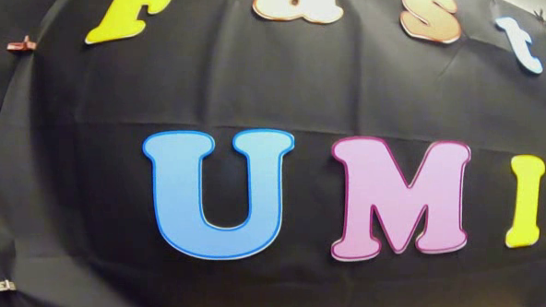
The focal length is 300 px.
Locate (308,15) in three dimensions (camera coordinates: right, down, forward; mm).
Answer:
(76, -438, 736)

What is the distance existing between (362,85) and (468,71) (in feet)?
1.107

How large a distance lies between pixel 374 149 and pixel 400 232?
23.2 cm

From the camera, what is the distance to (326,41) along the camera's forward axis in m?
0.717

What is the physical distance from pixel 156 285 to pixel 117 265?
0.127m

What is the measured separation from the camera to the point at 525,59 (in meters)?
0.687

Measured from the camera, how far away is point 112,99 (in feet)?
2.385

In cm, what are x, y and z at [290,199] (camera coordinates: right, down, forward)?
(3.7, 11.7, 65.2)

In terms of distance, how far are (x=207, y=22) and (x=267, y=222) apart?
24.67 inches

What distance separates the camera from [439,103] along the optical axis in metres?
0.669

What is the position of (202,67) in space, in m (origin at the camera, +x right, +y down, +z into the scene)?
(-0.189, -0.249, 0.719)

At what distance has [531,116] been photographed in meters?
0.650

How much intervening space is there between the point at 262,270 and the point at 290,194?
0.691ft

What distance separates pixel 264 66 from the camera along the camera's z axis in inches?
28.14

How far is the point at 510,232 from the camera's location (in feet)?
1.978

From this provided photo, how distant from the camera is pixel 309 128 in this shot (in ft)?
2.225

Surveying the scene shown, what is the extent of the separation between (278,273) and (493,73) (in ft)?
2.910

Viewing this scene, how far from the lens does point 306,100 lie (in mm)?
691
